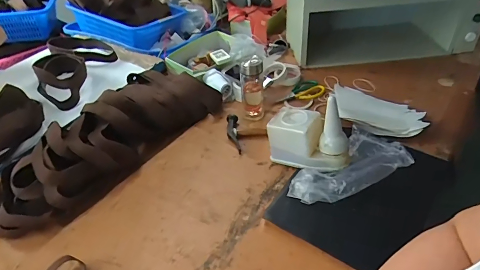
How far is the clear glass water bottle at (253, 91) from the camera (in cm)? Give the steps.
Edges: (252, 55), (253, 120)
True size ~ 19.6 cm
Size in the image = sqrt((253 - 252)**2 + (120 - 55)**2) = 65 px
Focal length ~ 350 px
Distance = focal length * true size / size in the image = 350 * 19.6 / 65 = 105.5 cm
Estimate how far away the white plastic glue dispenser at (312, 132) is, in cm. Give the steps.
Edges: (267, 134), (345, 134)
True size ~ 20.4 cm
Size in the image = 345 - 267 = 78 px
Distance = focal length * true size / size in the image = 350 * 20.4 / 78 = 91.5 cm
